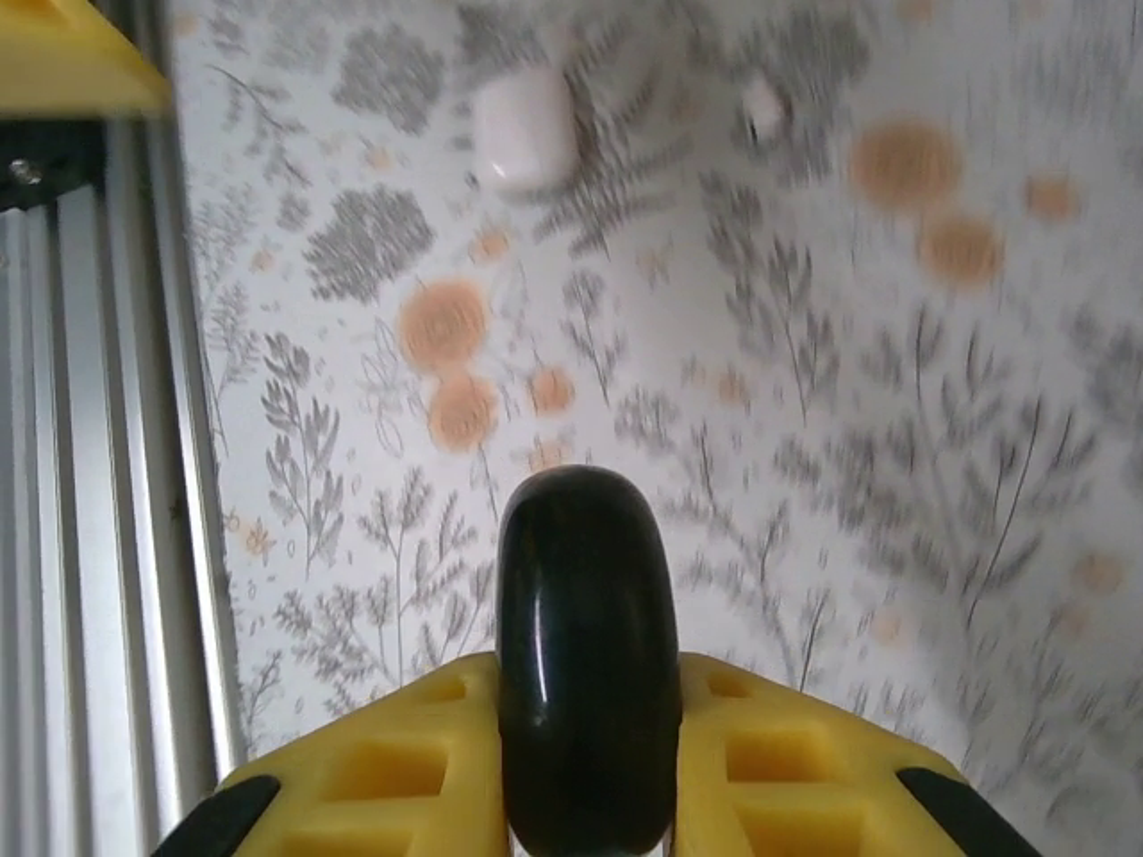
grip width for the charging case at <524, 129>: 4 cm
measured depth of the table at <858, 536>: 24 cm
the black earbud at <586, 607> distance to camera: 7 cm
